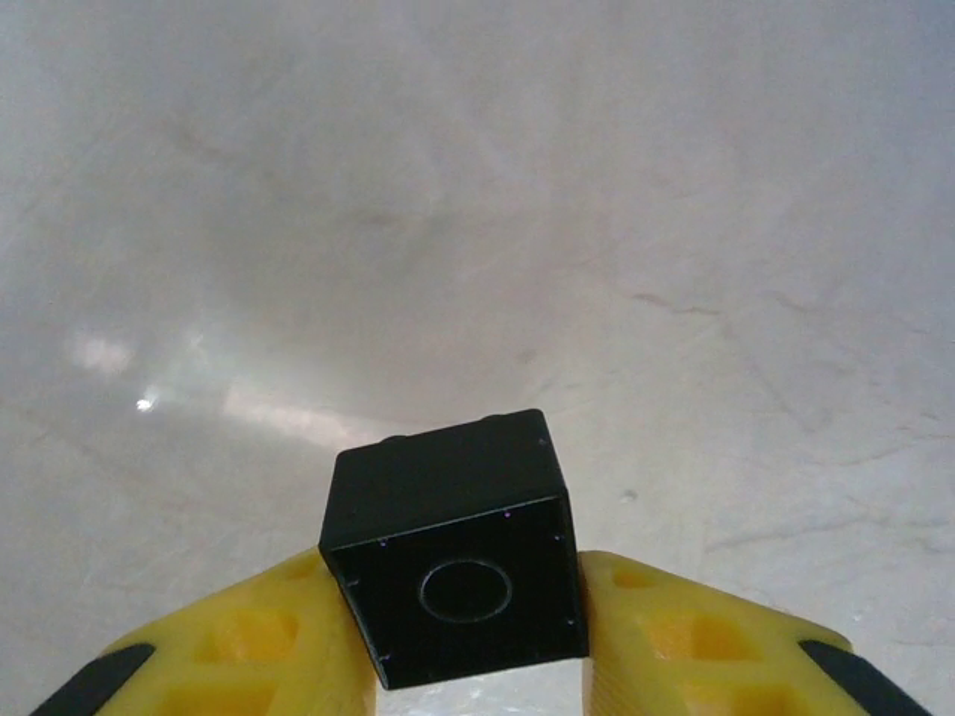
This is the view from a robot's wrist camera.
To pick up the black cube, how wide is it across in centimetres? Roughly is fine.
around 3 centimetres

